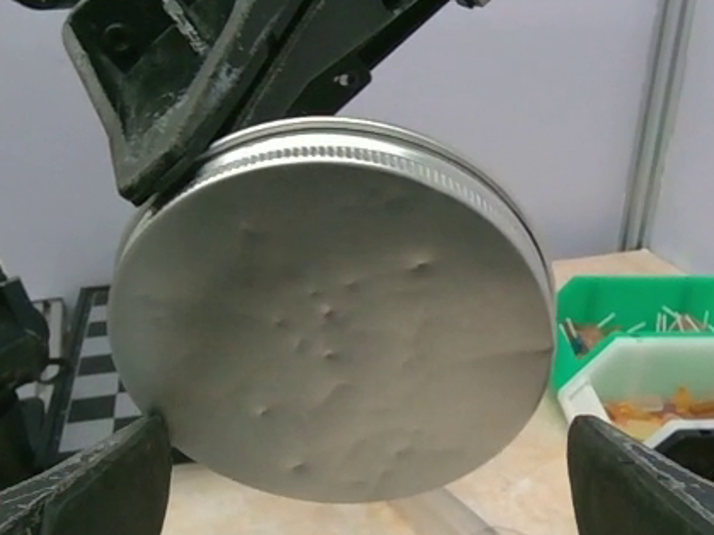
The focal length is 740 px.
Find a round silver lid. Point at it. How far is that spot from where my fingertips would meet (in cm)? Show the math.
Where the fingertips would meet: pixel (369, 436), depth ≈ 14.9 cm
Round silver lid: pixel (331, 307), depth ≈ 12.2 cm
Ahead = object depth - fingertip depth = 12.2 - 14.9 = -2.7 cm
Right of the fingertips ≈ -0.6 cm
Down from the fingertips ≈ -2.5 cm
Distance = √(ahead² + right² + down²) = √((-2.7)² + (-0.6)² + (-2.5)²) = 3.7 cm
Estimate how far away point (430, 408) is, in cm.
13.2
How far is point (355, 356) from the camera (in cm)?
12.7
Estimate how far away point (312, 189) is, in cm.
11.2
